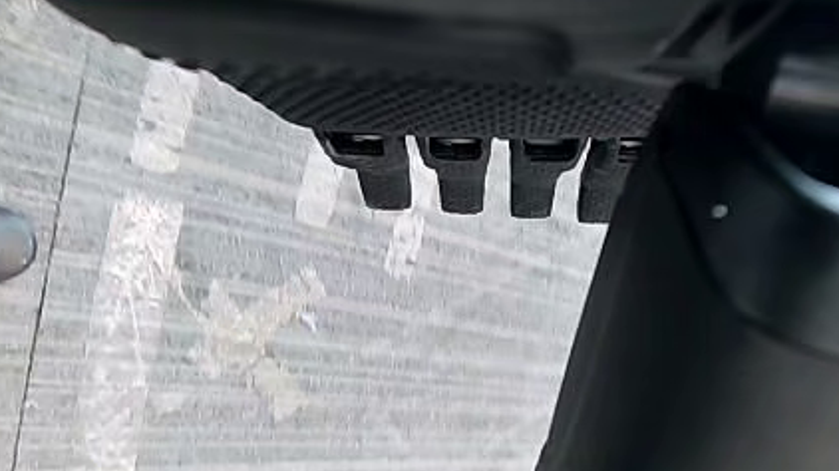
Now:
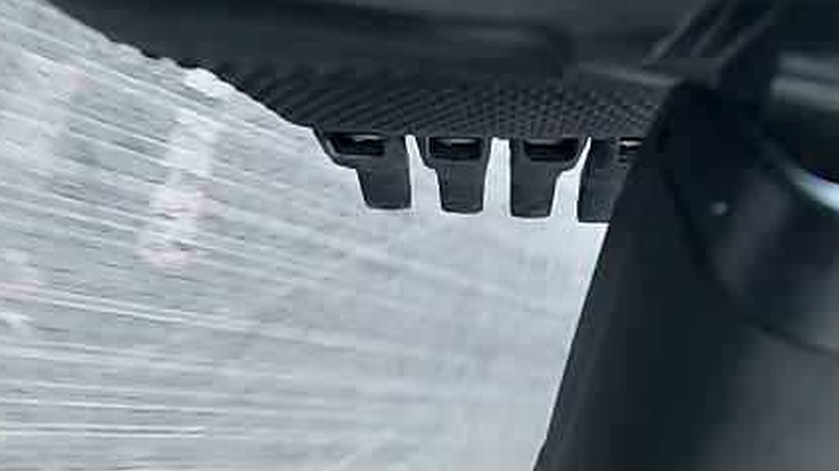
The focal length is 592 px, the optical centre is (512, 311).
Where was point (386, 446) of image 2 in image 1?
[544, 414]
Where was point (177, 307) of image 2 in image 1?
[408, 303]
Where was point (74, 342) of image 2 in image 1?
[346, 330]
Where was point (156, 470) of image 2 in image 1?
[391, 425]
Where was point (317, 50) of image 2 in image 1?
on the gripper
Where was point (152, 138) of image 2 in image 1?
hidden
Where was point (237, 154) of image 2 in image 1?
hidden
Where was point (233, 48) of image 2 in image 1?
on the gripper
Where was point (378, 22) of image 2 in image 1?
on the gripper
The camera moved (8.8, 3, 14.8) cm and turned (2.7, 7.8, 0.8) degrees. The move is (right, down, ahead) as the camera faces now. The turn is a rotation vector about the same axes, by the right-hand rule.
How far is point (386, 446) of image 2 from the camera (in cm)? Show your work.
In image 1: (544, 414)
Lens distortion: small
With the camera's turn undone = (544, 414) rotated by (-2.7, -7.8, -0.8) degrees = (465, 443)
Disparity in x = 465 − 386 = 79 px
Pixels from centre = 465 − 512 = -47 px
Depth = (focal length × move right − pixels from centre × move ahead) / disparity = (592 × 8.8 − (-47) × 14.8) / 79 = (5209.6 − (-695.6)) / 79 = 5905.2 / 79 = 74.7 cm
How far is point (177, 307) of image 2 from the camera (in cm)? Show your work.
In image 1: (408, 303)
Lens distortion: small
With the camera's turn undone = (408, 303) rotated by (-2.7, -7.8, -0.8) degrees = (322, 333)
Disparity in x = 322 − 177 = 145 px
Pixels from centre = 322 − 512 = -190 px
Depth = (focal length × move right − pixels from centre × move ahead) / disparity = (592 × 8.8 − (-190) × 14.8) / 145 = (5209.6 − (-2812)) / 145 = 8021.6 / 145 = 55.3 cm
